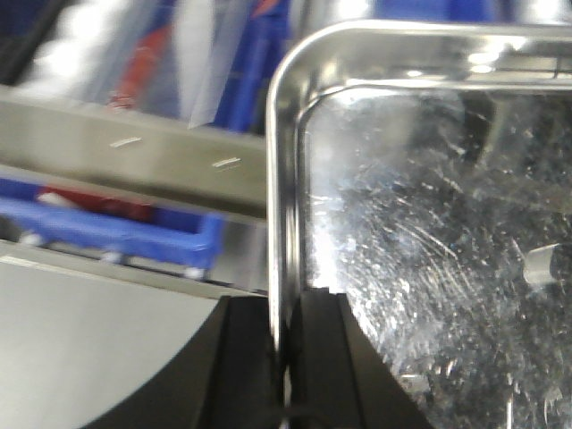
Can you see a silver tray? Reply YES or NO. YES
Compute the depth of pixel (351,300) in camera coordinates. Round it. Along the camera's viewing axis, pixel (351,300) is 5 inches out.
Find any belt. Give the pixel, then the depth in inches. I can't find the belt in this picture.
What depth does the camera see pixel (369,225) at? Round it. From where the picture was taken, pixel (369,225) is about 6 inches away.
